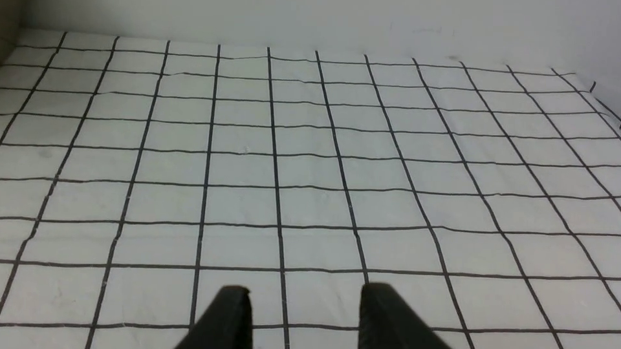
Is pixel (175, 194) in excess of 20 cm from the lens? yes
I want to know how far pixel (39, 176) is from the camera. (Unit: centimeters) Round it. 38 cm from the camera.
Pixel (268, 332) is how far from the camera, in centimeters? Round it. The camera is 30 cm from pixel (268, 332).
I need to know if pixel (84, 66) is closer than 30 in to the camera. yes
